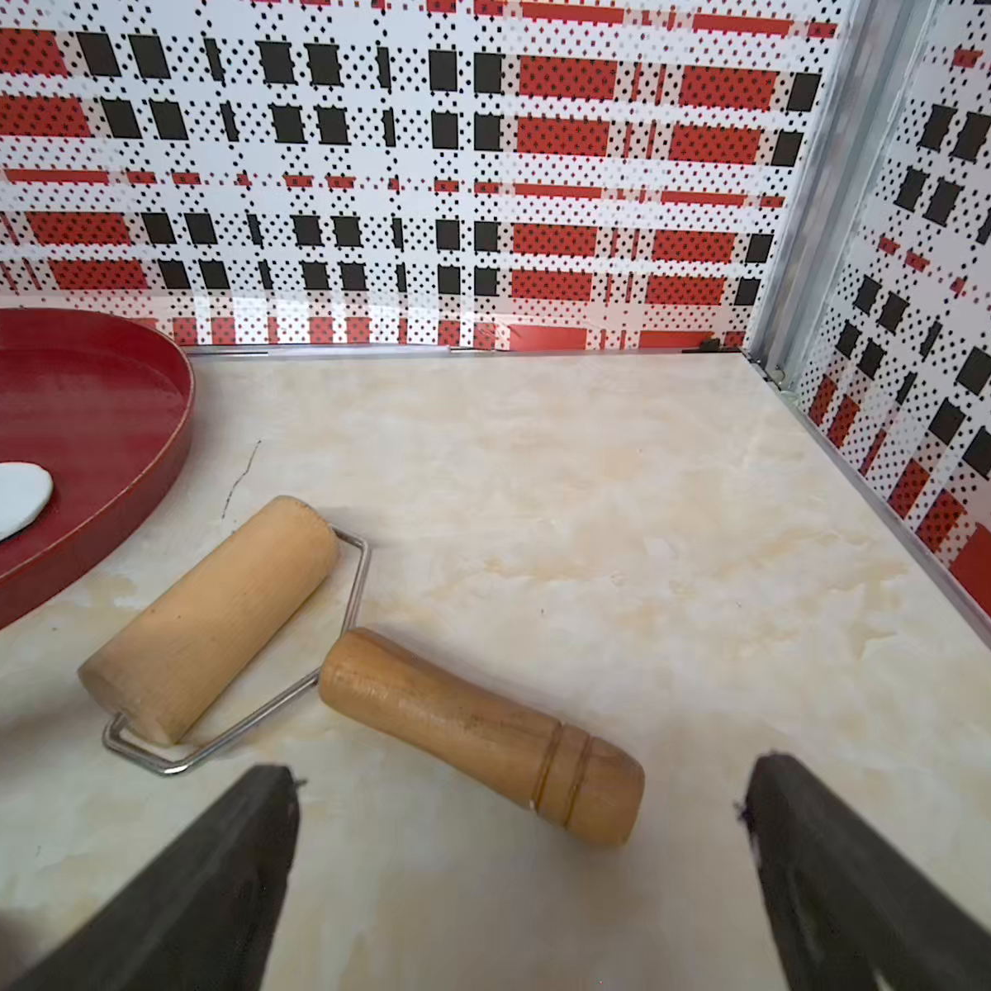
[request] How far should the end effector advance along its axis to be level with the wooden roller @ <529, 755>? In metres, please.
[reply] Around 0.063m to go.
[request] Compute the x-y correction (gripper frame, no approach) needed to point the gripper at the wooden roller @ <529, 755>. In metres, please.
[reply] To line the gripper up with the wooden roller @ <529, 755> in its own frame, it should move 0.004m to the right and 0.066m down.
